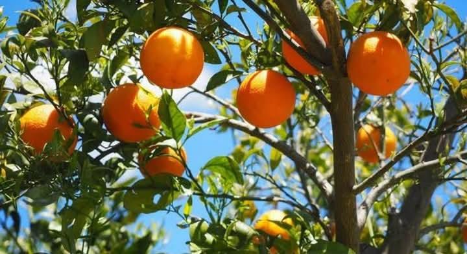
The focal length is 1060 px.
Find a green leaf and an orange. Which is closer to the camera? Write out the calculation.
Green leaf: at (148, 193), depth ≈ 130.0 cm
Orange: at (378, 63), depth ≈ 117.9 cm
Comparison: 117.9 < 130.0
Closer: orange
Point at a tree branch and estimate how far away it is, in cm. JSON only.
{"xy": [275, 145], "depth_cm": 151.3}
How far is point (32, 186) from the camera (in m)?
1.33
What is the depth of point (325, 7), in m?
1.16
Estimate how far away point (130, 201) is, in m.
1.30
